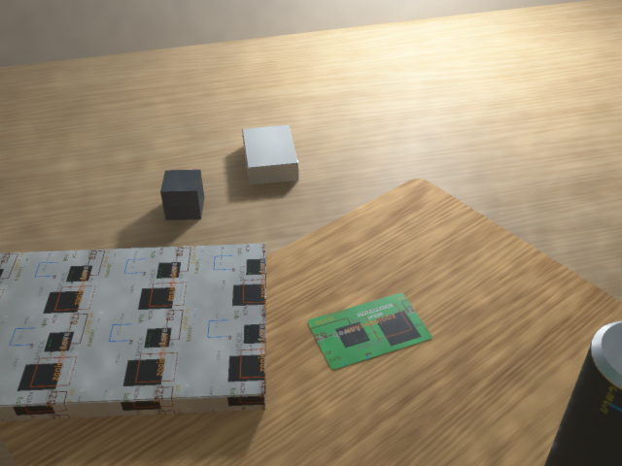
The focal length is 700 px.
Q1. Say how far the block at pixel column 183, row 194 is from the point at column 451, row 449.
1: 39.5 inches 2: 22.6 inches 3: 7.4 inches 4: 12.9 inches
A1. 4

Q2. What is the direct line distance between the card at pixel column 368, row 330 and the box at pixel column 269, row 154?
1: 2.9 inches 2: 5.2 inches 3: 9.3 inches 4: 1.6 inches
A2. 3

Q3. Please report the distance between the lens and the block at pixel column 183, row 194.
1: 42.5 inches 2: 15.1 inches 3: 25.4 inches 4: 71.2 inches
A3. 3

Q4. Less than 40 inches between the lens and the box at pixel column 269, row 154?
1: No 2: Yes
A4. 2

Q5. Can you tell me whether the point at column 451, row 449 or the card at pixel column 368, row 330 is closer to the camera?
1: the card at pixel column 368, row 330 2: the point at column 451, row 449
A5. 2

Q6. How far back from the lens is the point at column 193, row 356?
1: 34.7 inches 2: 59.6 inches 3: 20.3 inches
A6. 3

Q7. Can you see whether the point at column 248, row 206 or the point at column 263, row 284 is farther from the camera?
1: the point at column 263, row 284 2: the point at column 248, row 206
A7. 2

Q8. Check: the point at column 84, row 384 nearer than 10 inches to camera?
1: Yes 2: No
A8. 2

